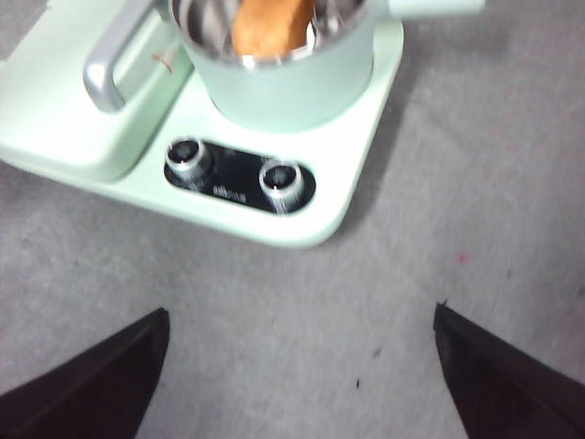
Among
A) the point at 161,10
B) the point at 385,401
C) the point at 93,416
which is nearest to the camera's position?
the point at 93,416

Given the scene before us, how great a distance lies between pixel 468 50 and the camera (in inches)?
17.16

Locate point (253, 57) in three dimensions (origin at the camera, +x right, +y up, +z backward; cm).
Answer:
(-2.7, 11.0, -28.8)

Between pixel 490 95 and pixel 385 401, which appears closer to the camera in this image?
pixel 385 401

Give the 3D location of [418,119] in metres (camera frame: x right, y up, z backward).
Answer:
(0.123, 0.098, -0.410)

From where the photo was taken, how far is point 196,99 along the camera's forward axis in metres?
0.393

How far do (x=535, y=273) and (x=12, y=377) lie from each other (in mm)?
444

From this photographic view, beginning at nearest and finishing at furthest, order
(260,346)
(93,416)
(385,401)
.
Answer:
(93,416) → (385,401) → (260,346)

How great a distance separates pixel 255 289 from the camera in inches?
14.35

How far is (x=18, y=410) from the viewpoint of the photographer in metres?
0.073

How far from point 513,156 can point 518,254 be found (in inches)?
3.68

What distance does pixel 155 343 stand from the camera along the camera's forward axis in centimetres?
11.3

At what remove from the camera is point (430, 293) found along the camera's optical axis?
339mm

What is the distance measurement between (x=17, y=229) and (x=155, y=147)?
0.601ft

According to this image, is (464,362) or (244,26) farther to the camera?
(244,26)

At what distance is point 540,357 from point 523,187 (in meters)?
0.142

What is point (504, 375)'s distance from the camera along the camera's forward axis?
0.085 m

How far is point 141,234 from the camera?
0.407 metres

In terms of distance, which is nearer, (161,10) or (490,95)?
(161,10)

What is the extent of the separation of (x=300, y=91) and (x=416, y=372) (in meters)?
0.228

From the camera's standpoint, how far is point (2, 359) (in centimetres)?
37.6

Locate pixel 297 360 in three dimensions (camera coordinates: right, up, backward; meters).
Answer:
(0.004, -0.112, -0.334)

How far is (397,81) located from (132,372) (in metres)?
0.405
